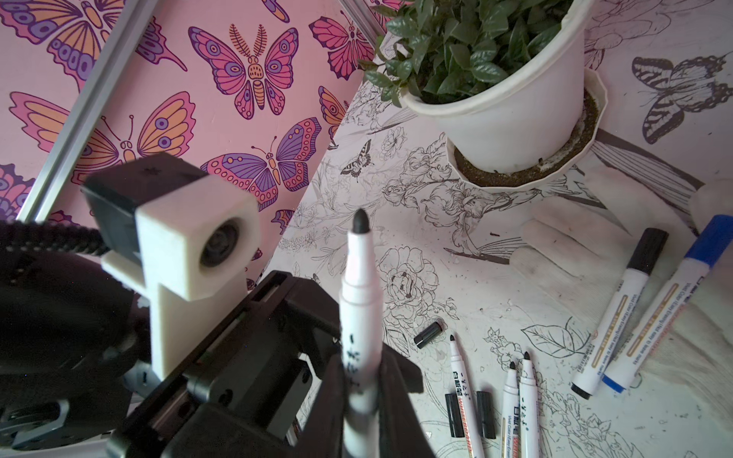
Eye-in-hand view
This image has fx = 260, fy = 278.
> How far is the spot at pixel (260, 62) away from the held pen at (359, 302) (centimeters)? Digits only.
62.7
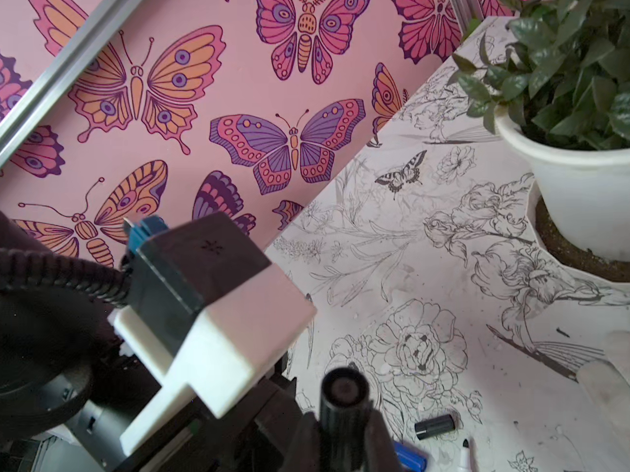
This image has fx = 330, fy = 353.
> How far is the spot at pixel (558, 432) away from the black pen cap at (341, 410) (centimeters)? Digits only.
26.0
